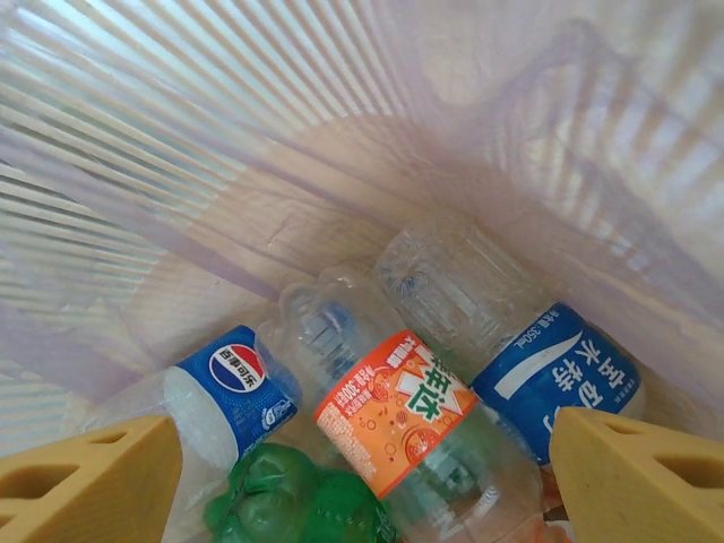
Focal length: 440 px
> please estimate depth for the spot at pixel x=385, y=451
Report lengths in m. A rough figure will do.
0.16
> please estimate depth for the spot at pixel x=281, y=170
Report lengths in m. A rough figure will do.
0.18
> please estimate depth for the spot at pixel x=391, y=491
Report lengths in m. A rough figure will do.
0.16
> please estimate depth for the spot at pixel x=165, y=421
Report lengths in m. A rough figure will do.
0.09
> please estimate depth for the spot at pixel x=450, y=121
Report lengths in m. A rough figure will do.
0.11
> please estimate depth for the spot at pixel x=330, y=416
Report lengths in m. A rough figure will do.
0.17
